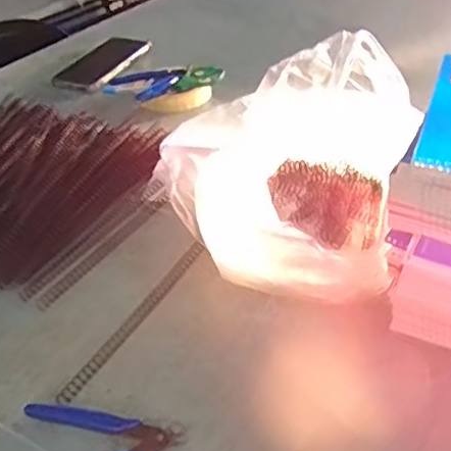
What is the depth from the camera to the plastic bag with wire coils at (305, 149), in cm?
64.5
